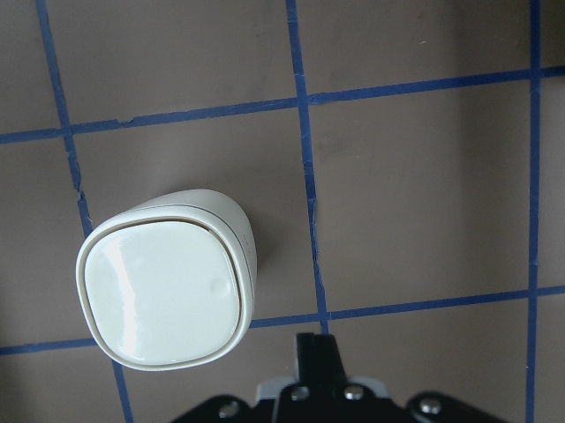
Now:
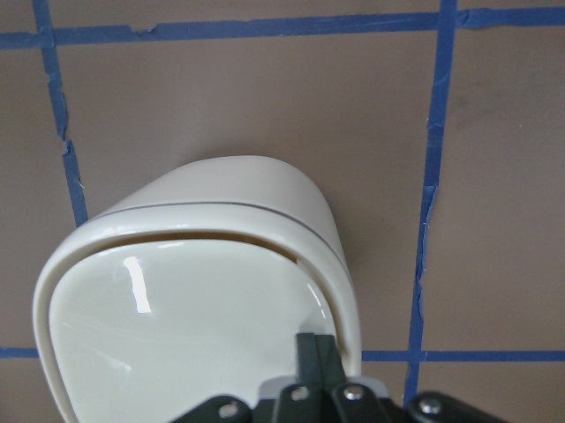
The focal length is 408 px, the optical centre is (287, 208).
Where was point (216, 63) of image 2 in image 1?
[170, 136]
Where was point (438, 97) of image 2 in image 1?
[305, 144]
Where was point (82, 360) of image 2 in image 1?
[102, 295]
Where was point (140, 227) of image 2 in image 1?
[129, 219]
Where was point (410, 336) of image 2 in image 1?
[318, 302]
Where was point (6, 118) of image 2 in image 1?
[41, 181]
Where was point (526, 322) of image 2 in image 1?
[392, 283]
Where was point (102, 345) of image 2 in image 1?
[112, 285]
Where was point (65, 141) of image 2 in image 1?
[79, 192]
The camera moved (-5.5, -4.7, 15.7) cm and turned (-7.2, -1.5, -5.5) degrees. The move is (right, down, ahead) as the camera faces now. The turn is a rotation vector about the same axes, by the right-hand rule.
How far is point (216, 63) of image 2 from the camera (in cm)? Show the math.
In image 1: (170, 136)
Lens distortion: small
With the camera's turn undone = (170, 136) rotated by (7.2, 1.5, 5.5) degrees = (188, 72)
Shift in x = 188 - 216 = -28 px
Pixels from centre = 188 - 287 = -99 px
Depth = (focal length · move right - pixels from centre · move ahead) / shift = (408 · (-5.5) - (-99) · 15.7) / (-28) = (-2244 - (-1554.3)) / (-28) = -689.7 / (-28) = 24.6 cm
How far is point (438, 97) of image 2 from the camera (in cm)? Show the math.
In image 1: (305, 144)
Lens distortion: small
With the camera's turn undone = (305, 144) rotated by (7.2, 1.5, 5.5) degrees = (325, 93)
Shift in x = 325 - 438 = -113 px
Pixels from centre = 325 - 287 = 38 px
Depth = (focal length · move right - pixels from centre · move ahead) / shift = (408 · (-5.5) - 38 · 15.7) / (-113) = (-2244 - 596.6) / (-113) = -2840.6 / (-113) = 25.1 cm
